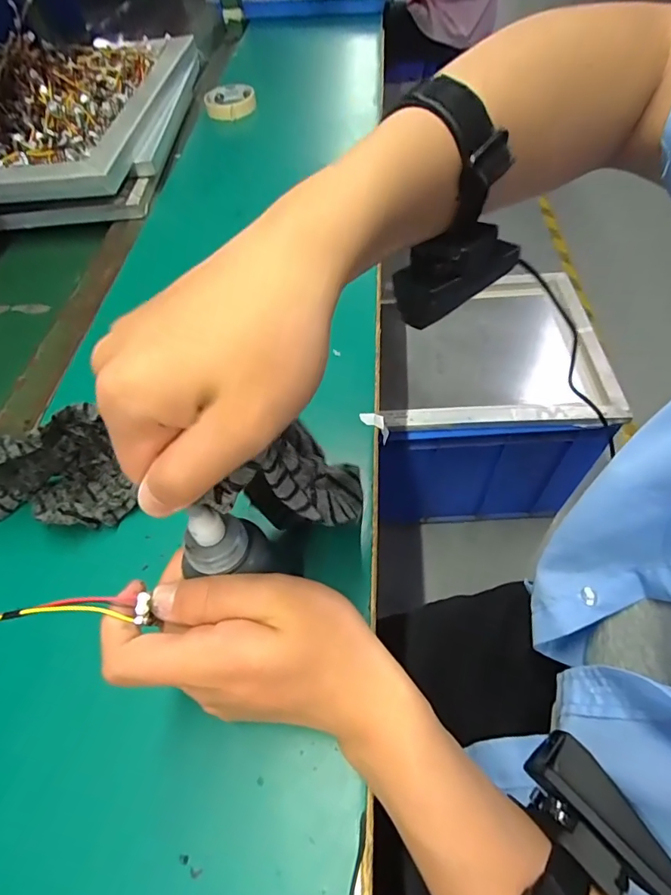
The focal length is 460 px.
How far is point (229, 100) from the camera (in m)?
0.773
